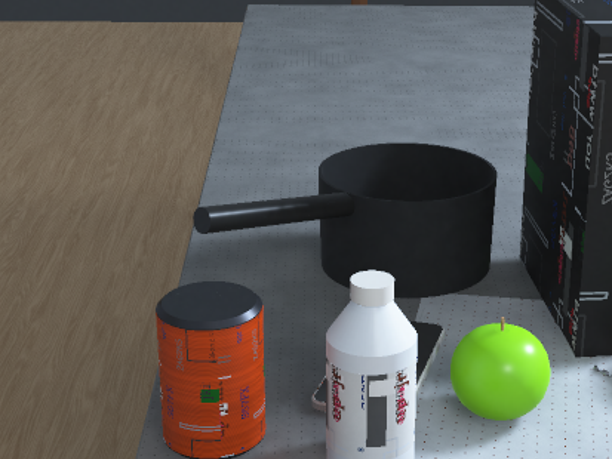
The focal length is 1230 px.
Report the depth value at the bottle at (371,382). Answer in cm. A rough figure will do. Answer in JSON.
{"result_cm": 82}

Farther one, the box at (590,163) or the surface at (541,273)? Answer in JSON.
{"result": "surface at (541,273)"}

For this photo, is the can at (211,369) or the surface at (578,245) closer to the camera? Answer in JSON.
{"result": "can at (211,369)"}

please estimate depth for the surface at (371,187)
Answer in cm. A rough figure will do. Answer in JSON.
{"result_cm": 125}

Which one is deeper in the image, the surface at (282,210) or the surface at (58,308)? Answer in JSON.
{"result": "surface at (58,308)"}

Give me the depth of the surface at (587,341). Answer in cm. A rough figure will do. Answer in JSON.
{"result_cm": 101}

